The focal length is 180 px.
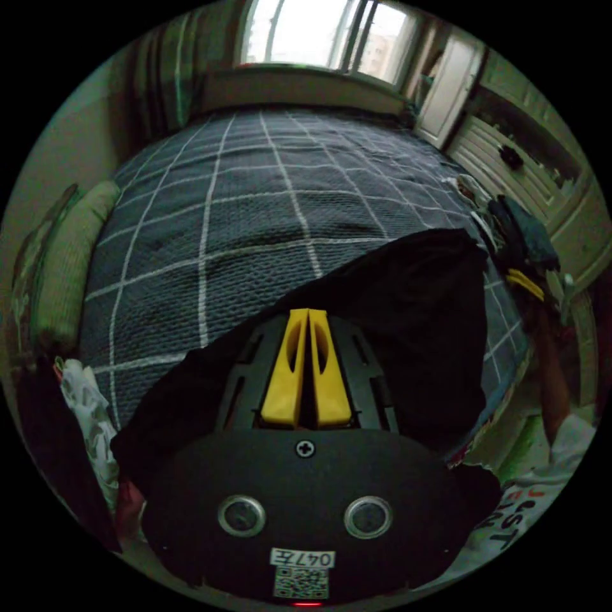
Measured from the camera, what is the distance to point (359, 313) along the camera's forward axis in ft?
0.991

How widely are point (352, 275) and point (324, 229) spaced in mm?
146

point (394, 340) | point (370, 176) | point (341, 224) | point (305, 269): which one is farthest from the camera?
point (370, 176)

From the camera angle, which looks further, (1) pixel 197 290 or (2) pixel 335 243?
(2) pixel 335 243

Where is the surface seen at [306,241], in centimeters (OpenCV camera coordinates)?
(-0.2, -14.8, 36.8)

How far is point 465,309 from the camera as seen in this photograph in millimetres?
352

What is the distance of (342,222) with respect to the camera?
1.355ft

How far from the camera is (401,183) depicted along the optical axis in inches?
23.85

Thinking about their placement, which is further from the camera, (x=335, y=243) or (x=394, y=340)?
(x=335, y=243)

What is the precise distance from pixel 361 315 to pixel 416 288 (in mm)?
160

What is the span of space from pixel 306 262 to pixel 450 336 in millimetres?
347

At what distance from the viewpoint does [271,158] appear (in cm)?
51.5

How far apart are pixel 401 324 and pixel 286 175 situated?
21.00 inches

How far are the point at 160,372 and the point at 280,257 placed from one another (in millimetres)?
306

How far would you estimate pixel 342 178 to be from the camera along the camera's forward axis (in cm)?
50.9

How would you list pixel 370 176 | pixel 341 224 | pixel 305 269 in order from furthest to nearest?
1. pixel 370 176
2. pixel 341 224
3. pixel 305 269

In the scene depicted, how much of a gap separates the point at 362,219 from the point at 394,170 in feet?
1.879

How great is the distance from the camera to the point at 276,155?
530mm

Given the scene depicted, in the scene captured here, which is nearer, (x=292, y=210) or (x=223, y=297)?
(x=223, y=297)

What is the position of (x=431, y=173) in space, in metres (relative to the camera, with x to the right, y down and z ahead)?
(0.778, -0.865, 0.766)

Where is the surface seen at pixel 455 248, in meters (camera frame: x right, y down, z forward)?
(0.472, -0.202, 0.441)

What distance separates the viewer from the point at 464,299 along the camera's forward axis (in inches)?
14.37

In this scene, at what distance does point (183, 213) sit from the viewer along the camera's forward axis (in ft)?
1.205
